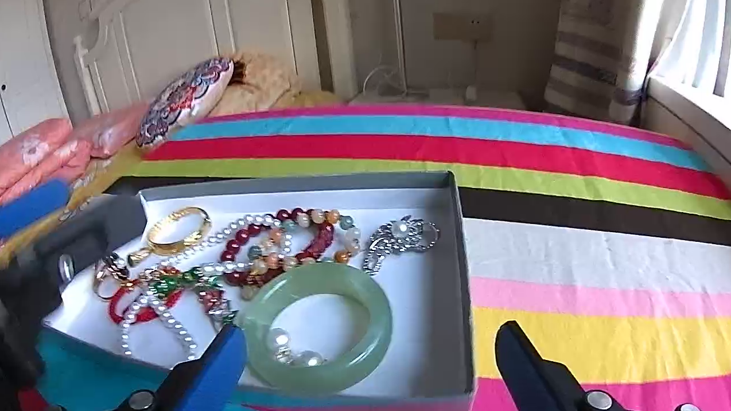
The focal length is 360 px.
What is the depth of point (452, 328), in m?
0.18
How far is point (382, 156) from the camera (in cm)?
35.3
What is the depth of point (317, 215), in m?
0.24
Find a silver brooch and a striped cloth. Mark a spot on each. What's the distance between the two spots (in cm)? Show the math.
Silver brooch: at (405, 235), depth: about 22.7 cm
Striped cloth: at (603, 238), depth: about 22.5 cm
Difference in the image plane: about 15.2 cm
Depth difference = 22.7 - 22.5 = 0.2 cm
Total distance = sqrt(difference in the image plane^2 + depth difference^2) = sqrt(15.2^2 + 0.2^2) = 15.2 cm
